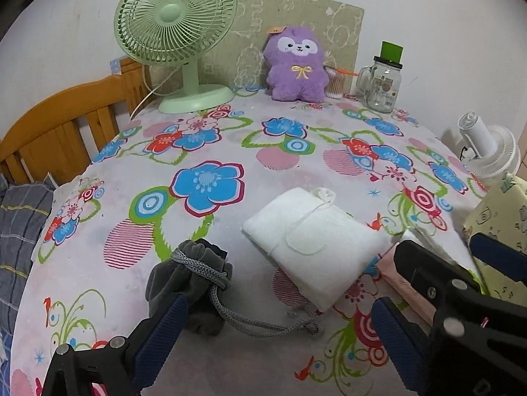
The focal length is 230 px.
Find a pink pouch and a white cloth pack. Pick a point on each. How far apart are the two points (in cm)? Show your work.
Pink pouch: pixel (421, 306), depth ≈ 14.1 cm
White cloth pack: pixel (323, 250), depth ≈ 15.1 cm
Difference across the image ≈ 9.1 cm
Depth difference = 15.1 − 14.1 = 1.0 cm
Total distance = √(difference across the image² + depth difference²) = √(9.1² + 1.0²) = 9.2 cm
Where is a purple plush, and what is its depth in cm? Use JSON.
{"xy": [295, 56], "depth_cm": 37.5}
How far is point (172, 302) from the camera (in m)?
0.094
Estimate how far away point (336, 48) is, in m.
0.441
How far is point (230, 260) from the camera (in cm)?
17.1
